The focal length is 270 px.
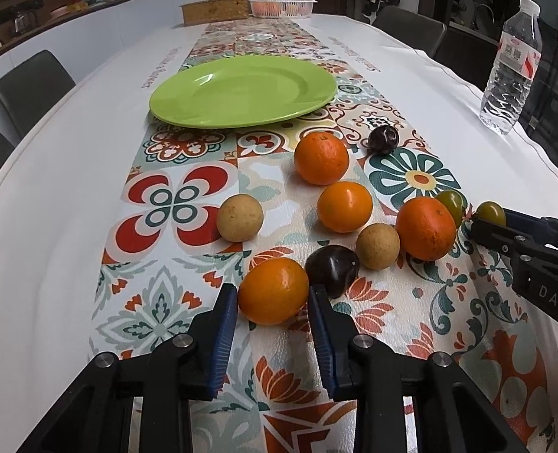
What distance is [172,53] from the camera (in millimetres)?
471

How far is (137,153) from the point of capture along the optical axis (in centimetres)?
22.5

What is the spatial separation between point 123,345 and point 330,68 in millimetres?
434

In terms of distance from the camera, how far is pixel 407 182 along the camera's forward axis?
0.650 ft

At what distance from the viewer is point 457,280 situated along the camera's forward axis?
142 millimetres

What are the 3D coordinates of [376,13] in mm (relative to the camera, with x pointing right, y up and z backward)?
(778, 1652, -1479)

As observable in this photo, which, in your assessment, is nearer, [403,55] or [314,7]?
[403,55]

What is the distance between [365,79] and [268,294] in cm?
36.5

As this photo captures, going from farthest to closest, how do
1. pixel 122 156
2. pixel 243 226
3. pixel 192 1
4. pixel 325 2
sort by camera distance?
pixel 325 2, pixel 192 1, pixel 122 156, pixel 243 226

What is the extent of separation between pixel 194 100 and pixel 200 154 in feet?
0.359

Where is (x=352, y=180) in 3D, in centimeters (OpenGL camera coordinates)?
(5.7, 3.5, -19.8)

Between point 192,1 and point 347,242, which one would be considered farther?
point 192,1

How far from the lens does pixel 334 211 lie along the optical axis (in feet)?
0.495

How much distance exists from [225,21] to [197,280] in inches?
40.68

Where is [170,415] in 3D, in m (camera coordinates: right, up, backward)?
(-0.024, -0.043, -0.045)

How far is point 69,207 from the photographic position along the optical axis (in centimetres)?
18.4

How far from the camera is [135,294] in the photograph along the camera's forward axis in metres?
0.139

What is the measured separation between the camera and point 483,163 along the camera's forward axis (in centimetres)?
22.4

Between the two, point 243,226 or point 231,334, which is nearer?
point 231,334

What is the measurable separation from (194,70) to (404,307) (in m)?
0.374

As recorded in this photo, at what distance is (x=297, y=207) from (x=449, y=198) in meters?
0.107

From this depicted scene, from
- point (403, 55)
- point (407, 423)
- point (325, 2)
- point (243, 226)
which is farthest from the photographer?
point (325, 2)

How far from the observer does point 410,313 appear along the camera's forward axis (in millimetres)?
132
